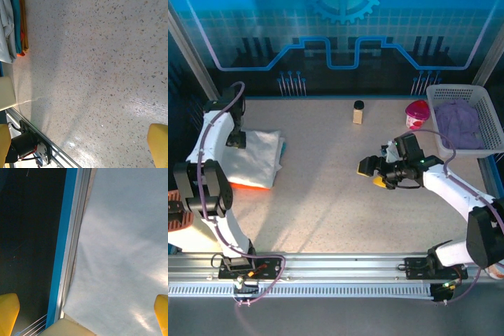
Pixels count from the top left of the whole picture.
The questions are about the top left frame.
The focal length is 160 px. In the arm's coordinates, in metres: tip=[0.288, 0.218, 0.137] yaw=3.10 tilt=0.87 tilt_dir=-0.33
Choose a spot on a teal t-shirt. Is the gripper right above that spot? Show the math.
Teal t-shirt: at (14, 8)
Where the gripper would land: (163, 86)
Gap right in the picture ~ -0.322 m
Gap up in the picture ~ 0.119 m
Picture right, in the arm's axes = (cos(yaw), sin(yaw)) = (cos(3.10), sin(3.10)) = (-0.999, 0.042)
Picture up, in the arm's axes = (-sin(yaw), cos(yaw)) = (-0.042, -0.999)
Move = gap right * picture right + gap up * picture up = -0.322 * (-0.999, 0.042) + 0.119 * (-0.042, -0.999) = (0.317, -0.132) m
Goal = tip + move = (0.288, 0.218) + (0.317, -0.132) = (0.605, 0.086) m
Length of the move = sqrt(0.317**2 + (-0.132)**2) = 0.343 m
Lined up (within 0.02 m)? 0.343 >= 0.02, so no
